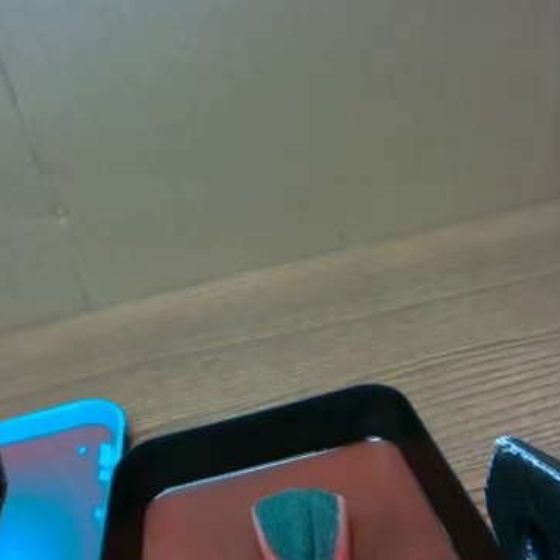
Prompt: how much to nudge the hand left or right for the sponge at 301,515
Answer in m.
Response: 0.030 meters to the right.

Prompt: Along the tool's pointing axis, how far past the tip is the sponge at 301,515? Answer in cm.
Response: 11.9 centimeters.

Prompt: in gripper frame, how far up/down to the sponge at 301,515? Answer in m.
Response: 0.154 meters down.

